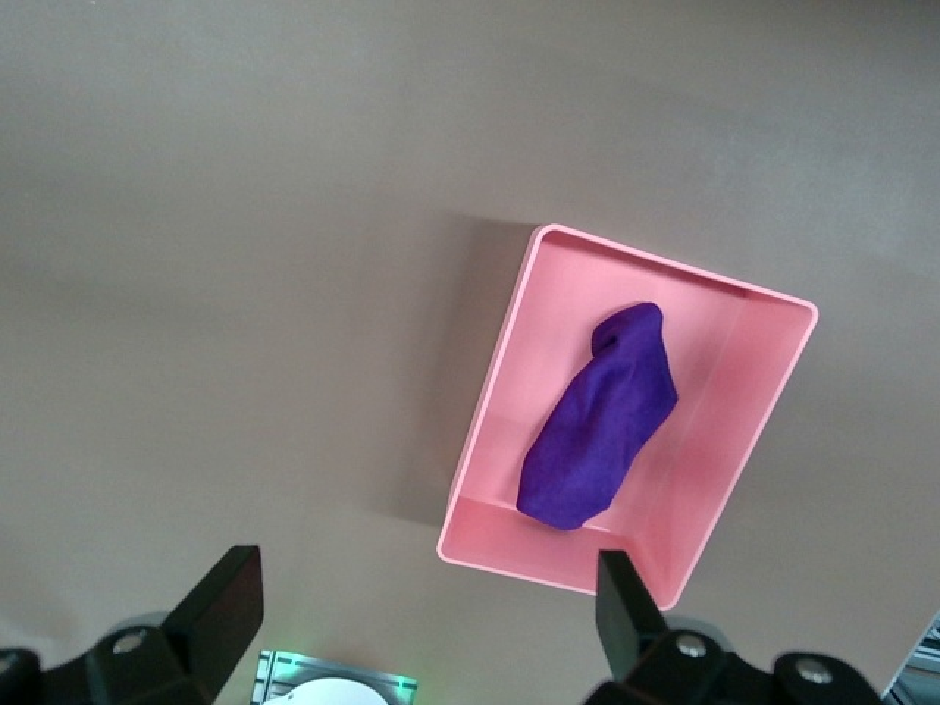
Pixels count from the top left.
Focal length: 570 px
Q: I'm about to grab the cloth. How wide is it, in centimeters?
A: 10.3 cm
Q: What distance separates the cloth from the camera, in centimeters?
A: 56.1 cm
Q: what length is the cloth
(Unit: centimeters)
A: 24.2 cm
